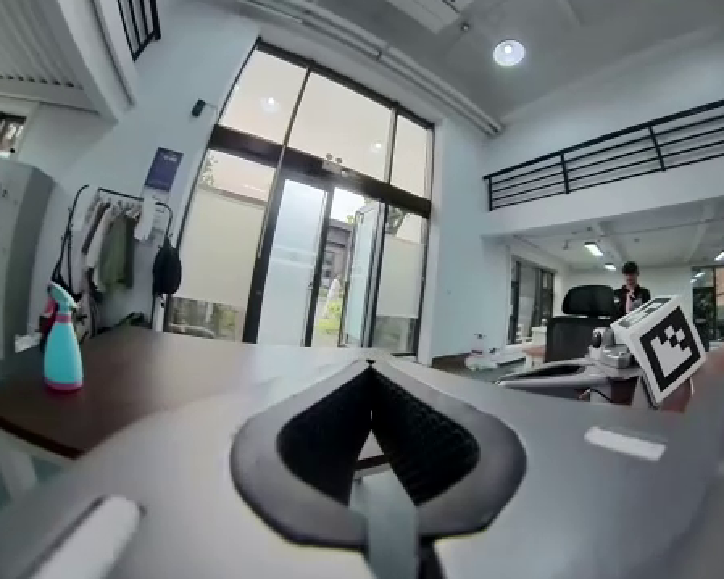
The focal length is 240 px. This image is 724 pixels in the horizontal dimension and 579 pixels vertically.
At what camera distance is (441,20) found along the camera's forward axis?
2093 mm

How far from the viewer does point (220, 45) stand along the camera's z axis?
5.993 feet

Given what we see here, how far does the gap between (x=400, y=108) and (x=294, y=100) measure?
1928 millimetres

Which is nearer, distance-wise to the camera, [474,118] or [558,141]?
[558,141]

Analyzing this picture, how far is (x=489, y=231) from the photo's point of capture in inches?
156.06

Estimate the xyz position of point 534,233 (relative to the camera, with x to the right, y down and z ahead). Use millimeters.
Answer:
(2958, -872, 3560)

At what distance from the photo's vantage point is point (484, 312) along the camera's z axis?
4.201 m

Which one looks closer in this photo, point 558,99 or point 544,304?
point 558,99

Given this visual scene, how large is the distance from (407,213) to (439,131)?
178.2cm

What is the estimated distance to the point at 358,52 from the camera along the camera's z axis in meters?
2.594

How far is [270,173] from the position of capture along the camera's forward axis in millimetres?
2648

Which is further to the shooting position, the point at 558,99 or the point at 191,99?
the point at 558,99

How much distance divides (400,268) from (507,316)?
8.924 ft

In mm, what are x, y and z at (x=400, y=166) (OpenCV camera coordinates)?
(627, -1971, 3581)

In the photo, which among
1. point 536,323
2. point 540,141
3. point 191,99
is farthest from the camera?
point 536,323

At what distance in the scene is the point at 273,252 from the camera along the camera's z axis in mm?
2767

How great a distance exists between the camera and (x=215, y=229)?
2430 millimetres

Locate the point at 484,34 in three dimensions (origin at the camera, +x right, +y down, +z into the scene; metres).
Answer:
(2.011, -4.040, 2.362)

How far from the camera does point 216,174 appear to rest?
92.76 inches

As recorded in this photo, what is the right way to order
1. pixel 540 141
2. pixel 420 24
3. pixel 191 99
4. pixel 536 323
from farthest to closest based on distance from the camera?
pixel 536 323 > pixel 540 141 > pixel 420 24 > pixel 191 99

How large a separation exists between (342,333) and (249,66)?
4077mm

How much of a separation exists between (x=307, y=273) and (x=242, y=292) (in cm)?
79.4

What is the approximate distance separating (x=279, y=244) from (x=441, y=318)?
2555 millimetres
